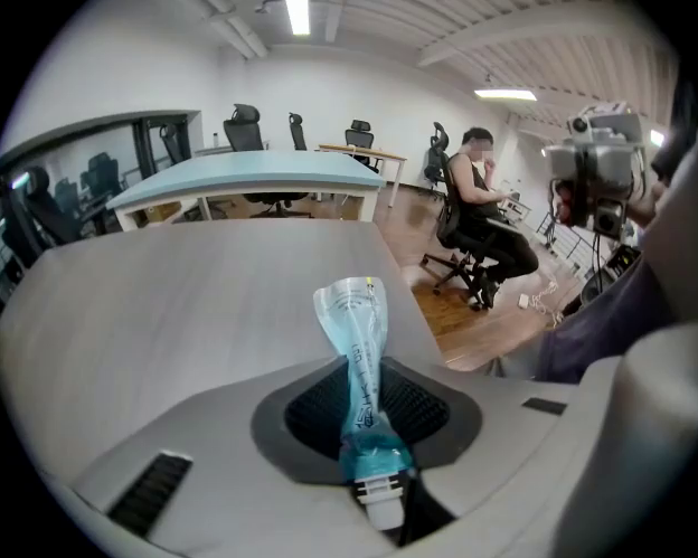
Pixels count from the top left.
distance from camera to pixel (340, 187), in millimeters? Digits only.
552
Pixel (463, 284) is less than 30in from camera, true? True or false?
false
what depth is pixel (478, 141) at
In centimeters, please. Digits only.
71.8
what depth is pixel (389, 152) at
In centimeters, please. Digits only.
289.7
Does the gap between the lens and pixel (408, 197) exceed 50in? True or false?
true
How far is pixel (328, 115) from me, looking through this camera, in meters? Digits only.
2.271
